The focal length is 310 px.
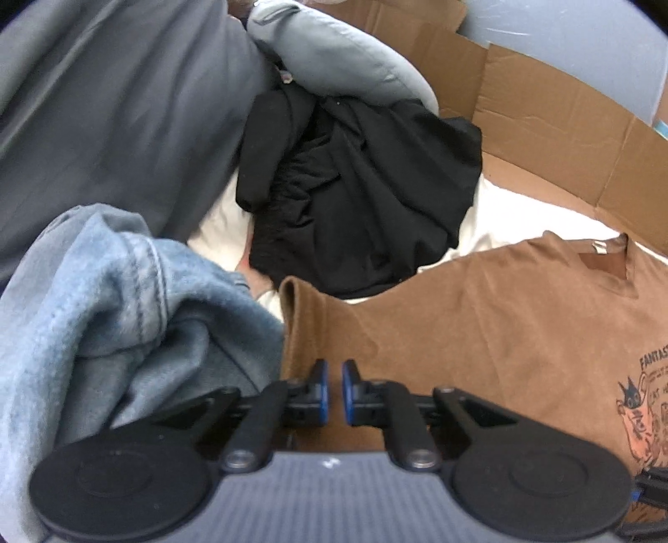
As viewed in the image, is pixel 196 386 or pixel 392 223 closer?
pixel 196 386

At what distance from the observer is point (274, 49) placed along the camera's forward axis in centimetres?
25.6

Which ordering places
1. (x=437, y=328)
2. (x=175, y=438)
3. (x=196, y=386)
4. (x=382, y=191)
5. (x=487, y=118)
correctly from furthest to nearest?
(x=487, y=118)
(x=382, y=191)
(x=437, y=328)
(x=196, y=386)
(x=175, y=438)

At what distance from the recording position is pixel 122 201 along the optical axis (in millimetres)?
211

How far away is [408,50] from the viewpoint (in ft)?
1.29

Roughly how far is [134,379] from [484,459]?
11.1cm

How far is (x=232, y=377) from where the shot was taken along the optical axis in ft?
0.41

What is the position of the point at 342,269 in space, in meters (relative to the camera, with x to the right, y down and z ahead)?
(0.010, -0.021, 0.264)

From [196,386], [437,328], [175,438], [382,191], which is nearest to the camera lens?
[175,438]

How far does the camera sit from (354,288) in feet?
0.83

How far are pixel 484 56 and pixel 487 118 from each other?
126mm

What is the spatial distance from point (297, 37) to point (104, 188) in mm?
236

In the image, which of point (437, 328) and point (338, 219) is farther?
point (338, 219)

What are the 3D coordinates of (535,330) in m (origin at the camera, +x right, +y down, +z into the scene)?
(0.191, 0.034, 0.241)

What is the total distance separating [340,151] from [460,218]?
13.4 centimetres

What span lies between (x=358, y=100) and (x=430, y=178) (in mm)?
121

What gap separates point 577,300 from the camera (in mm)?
266

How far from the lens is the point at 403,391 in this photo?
0.10m

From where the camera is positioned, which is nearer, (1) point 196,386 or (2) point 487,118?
(1) point 196,386

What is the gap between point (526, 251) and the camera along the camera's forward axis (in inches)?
11.86

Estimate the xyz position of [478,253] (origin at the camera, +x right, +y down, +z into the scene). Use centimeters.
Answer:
(15.0, -4.1, 28.7)

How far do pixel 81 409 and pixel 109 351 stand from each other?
25 mm

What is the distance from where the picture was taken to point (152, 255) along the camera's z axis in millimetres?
89
